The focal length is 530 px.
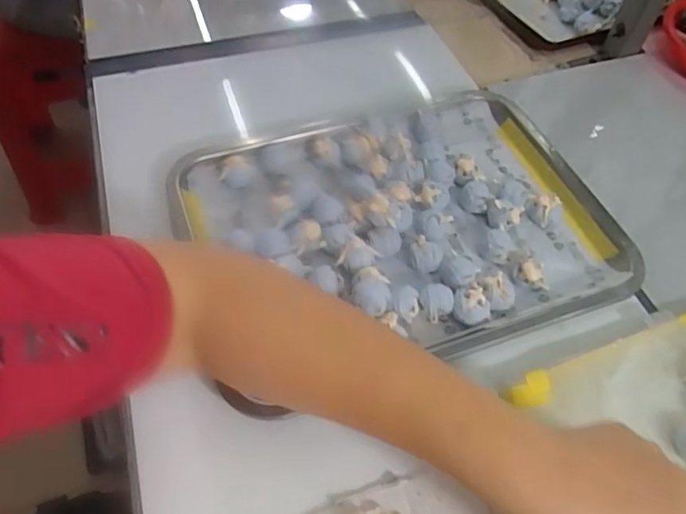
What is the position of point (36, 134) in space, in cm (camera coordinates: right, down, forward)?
(-80.0, -32.0, 137.3)

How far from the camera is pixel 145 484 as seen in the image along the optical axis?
348 millimetres

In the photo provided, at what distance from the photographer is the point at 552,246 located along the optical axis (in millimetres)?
461

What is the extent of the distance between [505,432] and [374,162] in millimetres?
288

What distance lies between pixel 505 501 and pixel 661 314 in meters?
0.26

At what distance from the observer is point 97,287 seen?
235mm

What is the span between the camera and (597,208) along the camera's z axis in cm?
47.2

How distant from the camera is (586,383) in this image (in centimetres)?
38.4

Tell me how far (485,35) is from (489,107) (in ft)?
0.61

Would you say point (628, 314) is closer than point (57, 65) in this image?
Yes

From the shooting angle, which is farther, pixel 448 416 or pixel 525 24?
pixel 525 24

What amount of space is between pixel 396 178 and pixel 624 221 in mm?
219

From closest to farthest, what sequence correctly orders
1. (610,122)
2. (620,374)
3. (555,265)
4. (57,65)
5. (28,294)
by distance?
1. (28,294)
2. (620,374)
3. (555,265)
4. (610,122)
5. (57,65)

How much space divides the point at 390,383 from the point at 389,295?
0.14 m

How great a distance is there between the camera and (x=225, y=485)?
0.35 metres

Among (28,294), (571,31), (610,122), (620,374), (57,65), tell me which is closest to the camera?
(28,294)

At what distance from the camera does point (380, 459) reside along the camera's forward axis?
352 mm

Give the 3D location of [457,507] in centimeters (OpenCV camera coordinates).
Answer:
(7.2, 15.7, 33.1)

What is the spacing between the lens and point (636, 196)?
50.8 centimetres

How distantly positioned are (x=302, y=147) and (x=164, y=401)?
0.25 metres

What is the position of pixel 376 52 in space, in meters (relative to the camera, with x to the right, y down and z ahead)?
(0.041, -0.251, 0.646)

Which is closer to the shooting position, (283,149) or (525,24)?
(283,149)

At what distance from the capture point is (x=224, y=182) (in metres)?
0.48
